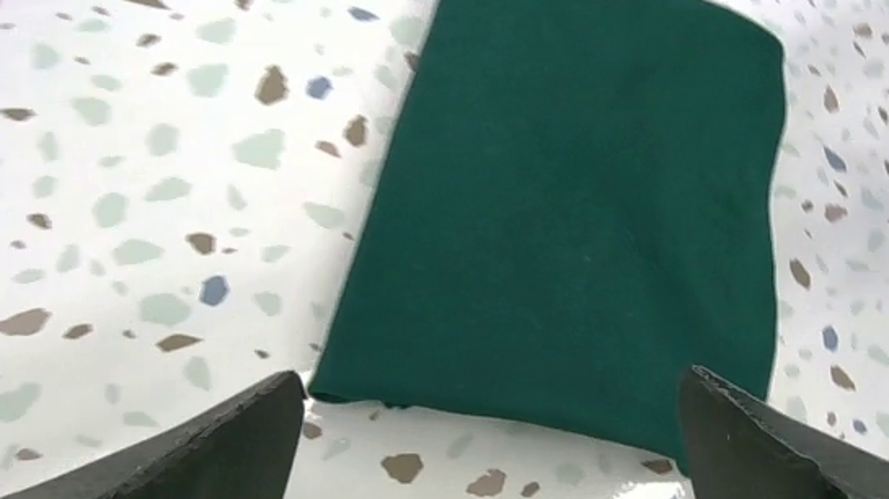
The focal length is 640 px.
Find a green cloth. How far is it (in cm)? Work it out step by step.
Position in the image: (565, 250)
Opposite edges: (388, 153), (774, 279)
Size in the image = √((774 - 388)² + (279 - 153)²) = 406 px
Real size ≈ 20.8 cm
Distance = focal length · real size / size in the image = 640 · 20.8 / 406 = 32.8 cm
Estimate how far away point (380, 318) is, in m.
0.277
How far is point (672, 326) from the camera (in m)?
0.307
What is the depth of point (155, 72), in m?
0.341
